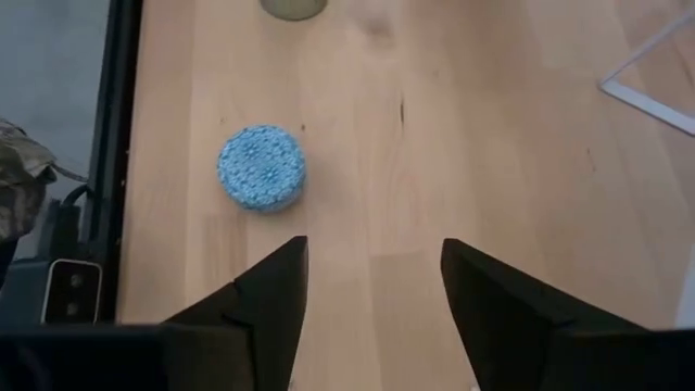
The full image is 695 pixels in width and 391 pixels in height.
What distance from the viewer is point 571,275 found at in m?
0.280

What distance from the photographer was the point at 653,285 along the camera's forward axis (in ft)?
0.925

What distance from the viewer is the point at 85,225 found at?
264mm

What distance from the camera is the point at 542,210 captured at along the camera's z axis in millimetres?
294

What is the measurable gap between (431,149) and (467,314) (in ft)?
0.758

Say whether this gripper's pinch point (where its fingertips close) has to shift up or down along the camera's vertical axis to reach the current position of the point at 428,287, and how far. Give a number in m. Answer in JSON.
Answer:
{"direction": "down", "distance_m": 0.053}

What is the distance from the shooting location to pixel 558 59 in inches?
13.35

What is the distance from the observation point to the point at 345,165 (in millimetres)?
296

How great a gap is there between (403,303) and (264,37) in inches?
10.43

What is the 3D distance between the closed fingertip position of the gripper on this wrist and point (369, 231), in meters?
0.172

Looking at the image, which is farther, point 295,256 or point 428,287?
point 428,287

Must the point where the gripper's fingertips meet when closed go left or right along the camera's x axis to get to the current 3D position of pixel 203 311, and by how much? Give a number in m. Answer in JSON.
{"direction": "left", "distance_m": 0.036}

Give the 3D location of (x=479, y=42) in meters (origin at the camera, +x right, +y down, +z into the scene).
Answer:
(0.129, -0.147, 0.338)

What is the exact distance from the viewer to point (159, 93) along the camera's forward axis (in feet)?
1.004

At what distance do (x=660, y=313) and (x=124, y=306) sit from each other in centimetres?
41.2

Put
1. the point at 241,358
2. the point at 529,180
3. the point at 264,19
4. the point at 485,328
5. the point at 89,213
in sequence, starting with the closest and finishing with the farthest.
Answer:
the point at 241,358 < the point at 485,328 < the point at 89,213 < the point at 529,180 < the point at 264,19

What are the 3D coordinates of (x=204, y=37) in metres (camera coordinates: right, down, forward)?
(-0.130, -0.145, 0.324)

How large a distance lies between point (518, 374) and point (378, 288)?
205mm

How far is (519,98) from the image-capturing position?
324 millimetres

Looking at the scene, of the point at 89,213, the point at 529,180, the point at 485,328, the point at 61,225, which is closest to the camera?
the point at 485,328

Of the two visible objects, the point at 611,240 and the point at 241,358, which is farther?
the point at 611,240

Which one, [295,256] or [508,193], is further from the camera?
[508,193]

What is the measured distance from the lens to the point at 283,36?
0.328 meters

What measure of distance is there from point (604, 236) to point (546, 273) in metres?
0.063

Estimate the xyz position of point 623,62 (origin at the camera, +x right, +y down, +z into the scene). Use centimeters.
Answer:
(26.9, -12.8, 33.8)

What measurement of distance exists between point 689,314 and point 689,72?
0.234m

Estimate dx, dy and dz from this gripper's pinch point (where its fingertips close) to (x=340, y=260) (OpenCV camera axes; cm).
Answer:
(-1.5, 3.2, 16.4)
